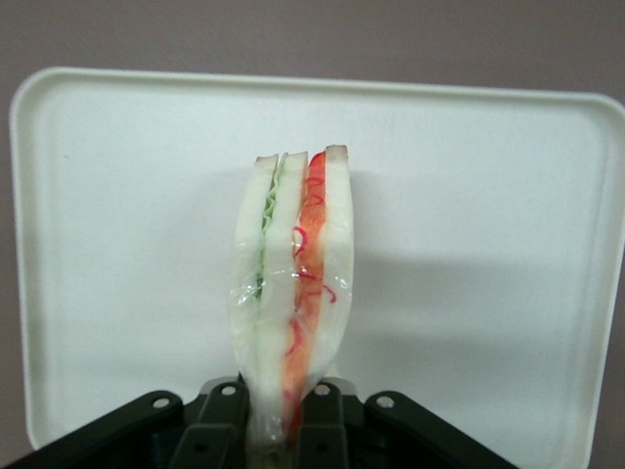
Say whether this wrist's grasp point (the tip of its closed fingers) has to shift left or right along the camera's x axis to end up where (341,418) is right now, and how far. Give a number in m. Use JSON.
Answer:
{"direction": "right", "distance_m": 0.019}

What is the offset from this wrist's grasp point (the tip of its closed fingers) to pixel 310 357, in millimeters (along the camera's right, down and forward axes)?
(10, -14, -39)

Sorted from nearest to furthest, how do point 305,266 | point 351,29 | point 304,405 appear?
point 304,405 → point 305,266 → point 351,29

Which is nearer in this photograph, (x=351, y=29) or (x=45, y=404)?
(x=351, y=29)

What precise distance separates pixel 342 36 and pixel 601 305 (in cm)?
24.3

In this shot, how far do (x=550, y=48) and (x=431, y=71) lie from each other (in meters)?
0.07

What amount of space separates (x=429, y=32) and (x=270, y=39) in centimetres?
9.8

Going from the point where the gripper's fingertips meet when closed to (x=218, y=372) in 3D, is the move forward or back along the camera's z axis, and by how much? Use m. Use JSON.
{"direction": "forward", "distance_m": 0.096}

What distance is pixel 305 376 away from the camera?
4.74 inches

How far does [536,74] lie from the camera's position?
23.3 centimetres

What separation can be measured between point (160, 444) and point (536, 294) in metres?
0.24

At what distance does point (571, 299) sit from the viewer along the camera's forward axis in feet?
0.82

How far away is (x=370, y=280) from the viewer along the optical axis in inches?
9.84

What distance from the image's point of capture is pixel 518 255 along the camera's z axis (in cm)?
24.7

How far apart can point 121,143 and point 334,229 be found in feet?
0.57

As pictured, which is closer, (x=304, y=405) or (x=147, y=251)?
(x=304, y=405)

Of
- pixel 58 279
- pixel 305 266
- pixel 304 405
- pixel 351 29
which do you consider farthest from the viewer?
pixel 58 279

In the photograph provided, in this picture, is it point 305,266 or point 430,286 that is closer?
point 305,266

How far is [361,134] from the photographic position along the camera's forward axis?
0.24 m

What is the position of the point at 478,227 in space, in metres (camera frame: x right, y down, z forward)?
(0.105, -0.008, 0.244)

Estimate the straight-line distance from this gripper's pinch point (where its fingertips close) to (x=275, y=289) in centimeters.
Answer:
4.5

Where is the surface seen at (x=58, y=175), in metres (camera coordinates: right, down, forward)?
(-0.167, -0.042, 0.244)

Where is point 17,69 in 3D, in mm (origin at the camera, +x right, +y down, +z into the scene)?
(-188, -107, 239)

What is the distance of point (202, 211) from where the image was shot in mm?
246

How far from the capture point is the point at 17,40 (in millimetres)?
237

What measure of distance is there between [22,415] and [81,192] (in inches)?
6.58

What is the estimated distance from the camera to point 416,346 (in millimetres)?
255
